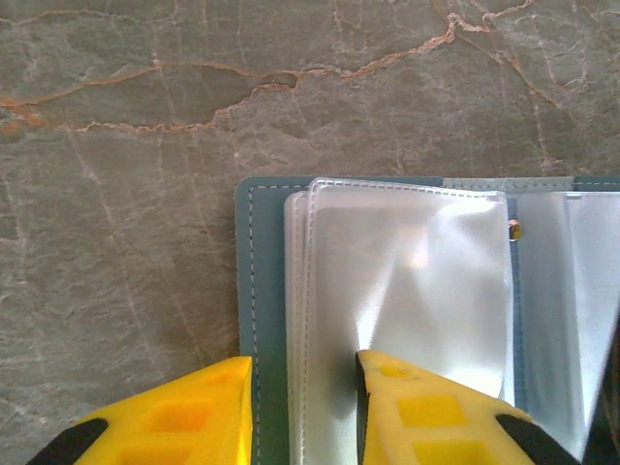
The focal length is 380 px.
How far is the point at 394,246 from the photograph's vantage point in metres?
0.098

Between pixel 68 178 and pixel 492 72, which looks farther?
pixel 492 72

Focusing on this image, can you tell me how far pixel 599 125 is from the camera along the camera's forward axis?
0.414ft

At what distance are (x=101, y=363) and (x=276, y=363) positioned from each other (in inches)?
1.70

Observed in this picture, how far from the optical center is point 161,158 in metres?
0.098

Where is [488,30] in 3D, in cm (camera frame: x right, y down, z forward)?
(5.8, -6.4, 11.9)

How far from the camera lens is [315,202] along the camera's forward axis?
9.7cm

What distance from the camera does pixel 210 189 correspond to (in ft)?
0.329

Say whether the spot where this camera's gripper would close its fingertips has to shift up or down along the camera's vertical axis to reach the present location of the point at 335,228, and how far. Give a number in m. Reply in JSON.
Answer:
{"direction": "up", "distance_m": 0.036}

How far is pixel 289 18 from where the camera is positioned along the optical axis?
0.106m

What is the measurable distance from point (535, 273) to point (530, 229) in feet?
0.043

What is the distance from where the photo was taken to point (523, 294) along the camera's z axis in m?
0.110

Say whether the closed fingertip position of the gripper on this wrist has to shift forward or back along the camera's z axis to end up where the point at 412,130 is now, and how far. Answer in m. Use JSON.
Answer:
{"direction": "forward", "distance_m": 0.019}

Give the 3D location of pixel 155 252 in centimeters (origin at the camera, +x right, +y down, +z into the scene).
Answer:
(-3.8, 0.5, 9.7)

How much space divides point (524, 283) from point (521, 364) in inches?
0.94

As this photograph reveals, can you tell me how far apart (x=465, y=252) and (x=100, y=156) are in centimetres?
9.8

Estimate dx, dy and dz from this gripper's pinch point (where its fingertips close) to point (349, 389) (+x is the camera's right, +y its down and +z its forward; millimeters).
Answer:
(10, 5, 2)

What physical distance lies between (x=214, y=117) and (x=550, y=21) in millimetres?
114

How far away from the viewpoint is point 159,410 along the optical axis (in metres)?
0.070

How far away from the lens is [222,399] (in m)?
0.070

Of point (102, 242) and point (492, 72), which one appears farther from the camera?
point (492, 72)

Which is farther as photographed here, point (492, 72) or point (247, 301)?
point (492, 72)

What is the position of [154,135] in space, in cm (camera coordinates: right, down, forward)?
(-3.9, -2.5, 9.8)

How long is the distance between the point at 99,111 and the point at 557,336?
0.458 ft

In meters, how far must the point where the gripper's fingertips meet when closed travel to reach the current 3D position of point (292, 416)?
0.012
